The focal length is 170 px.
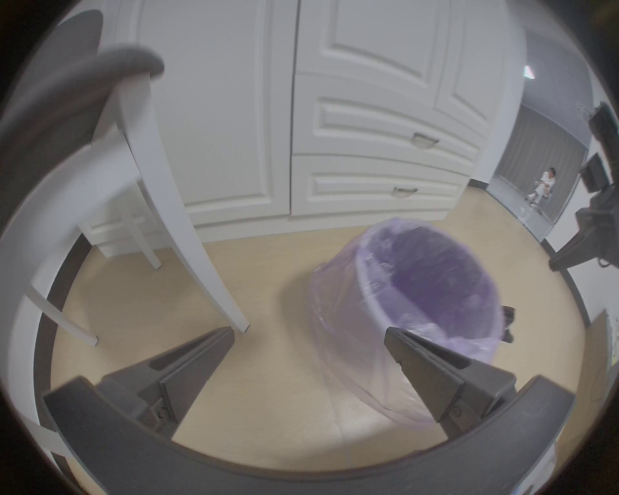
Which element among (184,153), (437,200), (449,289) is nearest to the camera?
(449,289)

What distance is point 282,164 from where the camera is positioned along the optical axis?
1.257 feet

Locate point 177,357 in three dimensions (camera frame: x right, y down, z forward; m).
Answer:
(-0.055, 0.045, 0.050)

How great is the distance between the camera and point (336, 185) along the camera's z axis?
0.460 m

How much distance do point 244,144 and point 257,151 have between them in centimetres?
3.5

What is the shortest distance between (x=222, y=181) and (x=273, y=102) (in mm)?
221

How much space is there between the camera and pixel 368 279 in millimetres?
178

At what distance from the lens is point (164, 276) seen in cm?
40.3

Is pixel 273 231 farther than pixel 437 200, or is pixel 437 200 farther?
pixel 437 200

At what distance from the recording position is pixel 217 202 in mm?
413

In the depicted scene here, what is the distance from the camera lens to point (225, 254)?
19.01 inches

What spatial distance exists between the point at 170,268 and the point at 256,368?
1.286 ft

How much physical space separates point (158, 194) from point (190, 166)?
31.0 centimetres

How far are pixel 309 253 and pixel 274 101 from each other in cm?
40.4

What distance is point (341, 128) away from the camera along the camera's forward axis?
342 mm

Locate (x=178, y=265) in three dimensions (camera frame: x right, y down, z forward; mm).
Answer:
(-404, 54, 436)

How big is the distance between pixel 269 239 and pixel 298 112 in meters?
0.372

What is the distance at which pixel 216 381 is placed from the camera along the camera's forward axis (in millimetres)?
256

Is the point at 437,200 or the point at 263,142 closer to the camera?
the point at 263,142

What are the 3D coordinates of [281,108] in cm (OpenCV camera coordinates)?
(-5.9, -29.3, 28.7)

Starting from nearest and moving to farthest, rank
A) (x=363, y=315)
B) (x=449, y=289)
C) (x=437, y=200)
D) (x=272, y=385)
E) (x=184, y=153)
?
(x=363, y=315) → (x=449, y=289) → (x=272, y=385) → (x=184, y=153) → (x=437, y=200)

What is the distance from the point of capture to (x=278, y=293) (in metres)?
0.411

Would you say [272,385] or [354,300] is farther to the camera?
[272,385]
